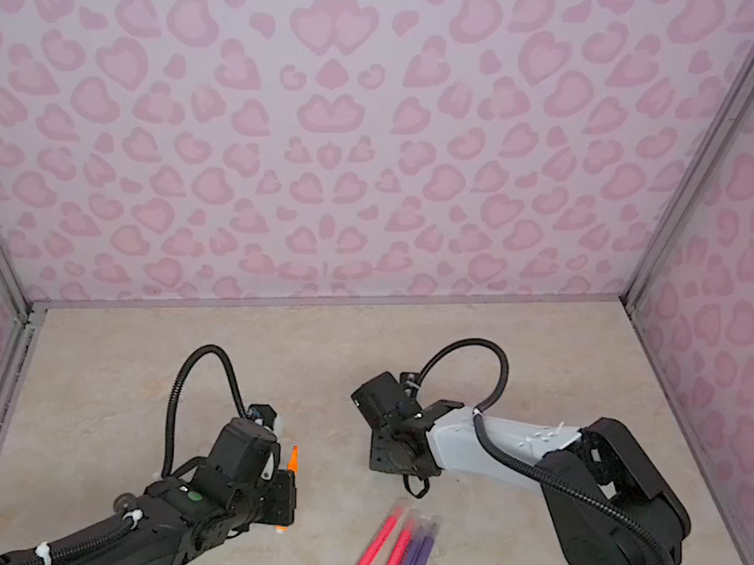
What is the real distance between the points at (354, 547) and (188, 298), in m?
0.594
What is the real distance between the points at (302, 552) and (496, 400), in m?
0.371
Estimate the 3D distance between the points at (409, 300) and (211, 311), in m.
0.387
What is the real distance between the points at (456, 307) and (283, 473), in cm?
59.5
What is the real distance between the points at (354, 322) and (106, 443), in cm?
49.5
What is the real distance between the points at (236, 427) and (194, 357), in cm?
8.9
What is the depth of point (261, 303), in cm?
124.7
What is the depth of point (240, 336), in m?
1.184
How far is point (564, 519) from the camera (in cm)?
55.5
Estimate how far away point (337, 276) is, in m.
1.230
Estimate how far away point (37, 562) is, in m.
0.474
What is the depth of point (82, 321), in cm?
122.3
